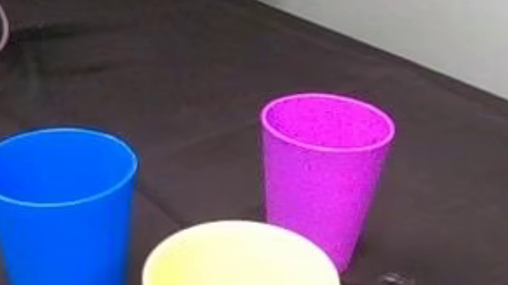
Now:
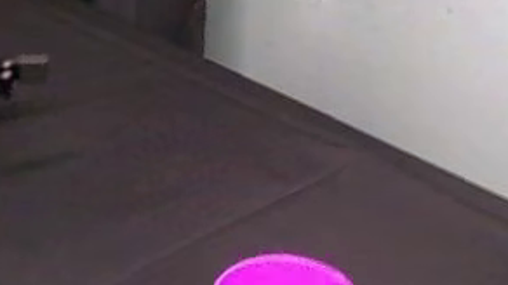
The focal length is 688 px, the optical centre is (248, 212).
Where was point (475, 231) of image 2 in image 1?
[501, 131]
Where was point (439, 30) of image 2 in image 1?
out of view
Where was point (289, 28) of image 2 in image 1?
out of view
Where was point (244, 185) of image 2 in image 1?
[286, 89]
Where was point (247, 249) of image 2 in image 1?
hidden
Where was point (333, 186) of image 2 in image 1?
[368, 93]
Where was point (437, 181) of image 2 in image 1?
[467, 94]
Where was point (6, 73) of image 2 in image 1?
out of view
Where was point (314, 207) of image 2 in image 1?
hidden
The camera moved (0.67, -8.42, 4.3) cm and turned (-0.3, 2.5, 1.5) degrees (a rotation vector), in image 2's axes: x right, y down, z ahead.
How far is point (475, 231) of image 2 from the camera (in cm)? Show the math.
Same point in image 1: (501, 131)
Lens distortion: small
Corrected for the turn = (501, 131) rotated by (0.3, -2.5, -1.5) degrees = (465, 122)
Parallax in y = 122 - 231 = -109 px
Pixels from centre = 122 - 212 = -90 px
Depth = (focal length * move down - pixels from centre * move ahead) / parallax = (688 * (-8.42) - (-90) * 4.3) / (-109) = (-5792.96 - (-387)) / (-109) = -5405.96 / (-109) = 49.6 cm
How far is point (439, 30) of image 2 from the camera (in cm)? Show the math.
Same point in image 1: out of view, so can't triangulate
Depth: about 81.6 cm
